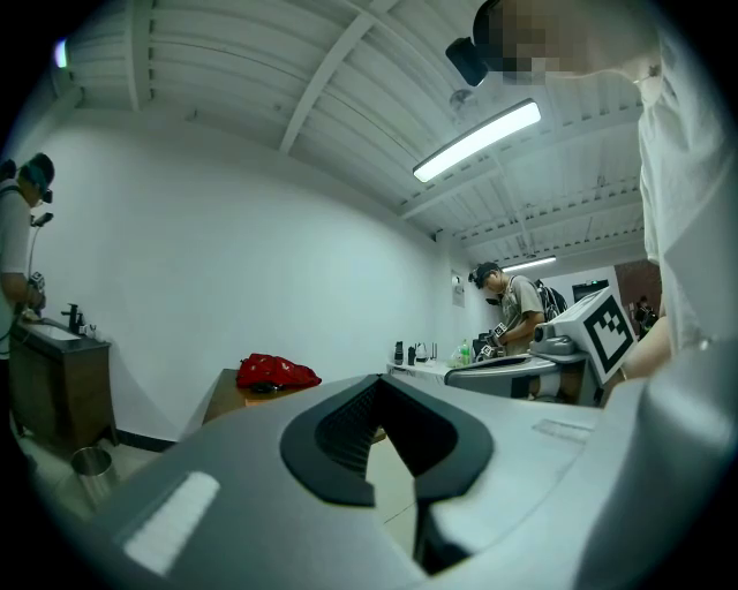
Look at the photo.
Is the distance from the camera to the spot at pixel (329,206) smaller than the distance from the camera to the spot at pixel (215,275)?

No.

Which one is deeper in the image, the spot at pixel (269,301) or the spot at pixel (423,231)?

The spot at pixel (423,231).

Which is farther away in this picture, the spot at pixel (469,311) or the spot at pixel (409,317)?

The spot at pixel (469,311).

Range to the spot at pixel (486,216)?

2.32 metres.

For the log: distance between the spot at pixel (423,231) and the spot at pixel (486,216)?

1.04 metres.

